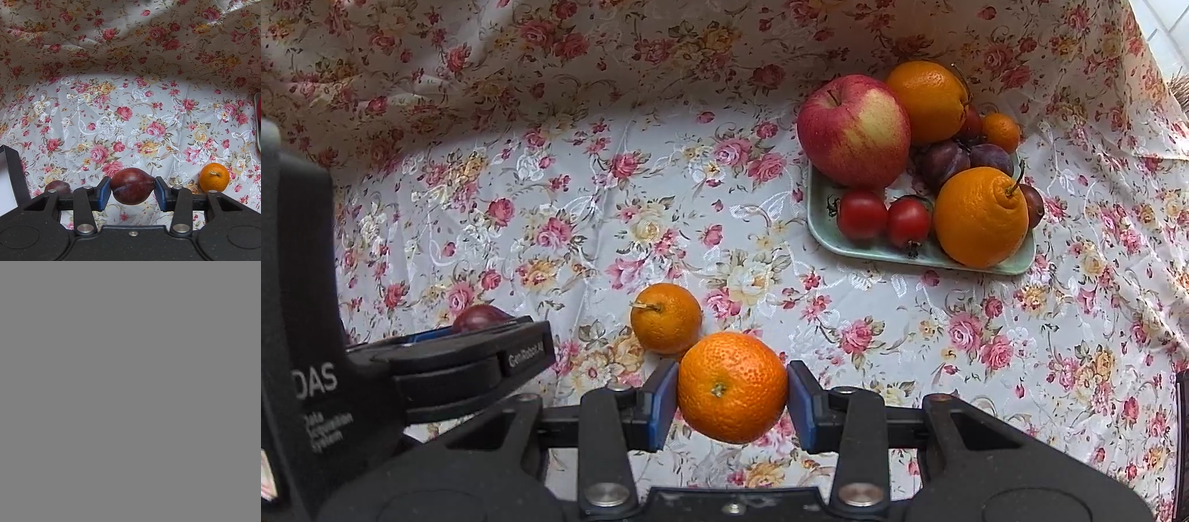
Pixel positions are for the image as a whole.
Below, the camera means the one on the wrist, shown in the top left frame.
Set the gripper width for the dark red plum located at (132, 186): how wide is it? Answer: That'd be about 0.035 m.
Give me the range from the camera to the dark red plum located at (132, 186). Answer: About 0.130 m from the camera.
